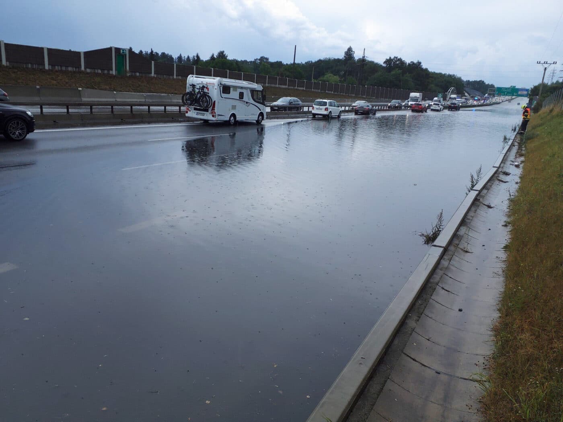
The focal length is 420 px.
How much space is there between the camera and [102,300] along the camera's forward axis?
4.90 metres

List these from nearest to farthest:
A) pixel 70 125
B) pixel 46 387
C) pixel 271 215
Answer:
pixel 46 387, pixel 271 215, pixel 70 125

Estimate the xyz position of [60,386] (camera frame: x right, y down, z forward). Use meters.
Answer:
(-1.86, 1.48, 3.57)

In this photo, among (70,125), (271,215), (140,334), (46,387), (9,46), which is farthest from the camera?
(9,46)

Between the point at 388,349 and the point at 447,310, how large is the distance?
152 centimetres

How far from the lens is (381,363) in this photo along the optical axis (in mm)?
4152

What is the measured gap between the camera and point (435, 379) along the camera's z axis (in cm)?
405

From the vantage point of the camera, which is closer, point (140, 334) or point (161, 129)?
point (140, 334)

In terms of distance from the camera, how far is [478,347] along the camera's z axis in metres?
4.65

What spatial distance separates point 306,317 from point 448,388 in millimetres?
1661

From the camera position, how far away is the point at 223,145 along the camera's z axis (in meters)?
17.1

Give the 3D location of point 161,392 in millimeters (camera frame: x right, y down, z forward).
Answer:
(-1024, 1541, 3605)

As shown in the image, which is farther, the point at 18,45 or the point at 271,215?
the point at 18,45

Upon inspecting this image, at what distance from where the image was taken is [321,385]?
3.86 m

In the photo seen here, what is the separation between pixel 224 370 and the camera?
3930 mm

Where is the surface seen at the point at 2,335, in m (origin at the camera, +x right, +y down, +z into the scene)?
(-2.73, 1.22, 4.14)

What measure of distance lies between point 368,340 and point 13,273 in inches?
174

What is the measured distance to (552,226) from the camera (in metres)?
7.55

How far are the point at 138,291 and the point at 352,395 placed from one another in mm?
2904

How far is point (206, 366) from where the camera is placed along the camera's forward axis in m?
3.96

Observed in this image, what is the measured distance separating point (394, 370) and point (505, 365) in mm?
1031

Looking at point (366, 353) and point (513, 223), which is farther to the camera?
point (513, 223)

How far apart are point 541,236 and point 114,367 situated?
6.88 meters
